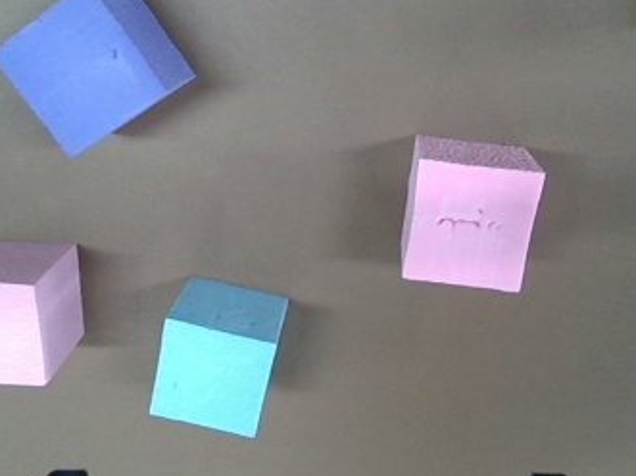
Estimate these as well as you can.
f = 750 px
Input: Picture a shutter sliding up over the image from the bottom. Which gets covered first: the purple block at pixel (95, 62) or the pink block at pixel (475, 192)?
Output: the pink block
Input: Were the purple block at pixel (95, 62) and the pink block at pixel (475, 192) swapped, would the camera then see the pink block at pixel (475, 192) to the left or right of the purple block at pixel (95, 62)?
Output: left
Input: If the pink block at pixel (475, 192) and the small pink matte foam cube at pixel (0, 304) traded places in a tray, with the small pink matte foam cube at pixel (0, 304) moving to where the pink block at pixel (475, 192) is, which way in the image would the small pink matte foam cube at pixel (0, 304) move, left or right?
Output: right
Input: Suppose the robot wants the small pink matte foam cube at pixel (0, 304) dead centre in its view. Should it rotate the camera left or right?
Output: left
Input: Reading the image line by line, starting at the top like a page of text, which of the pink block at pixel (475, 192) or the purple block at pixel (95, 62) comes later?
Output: the pink block
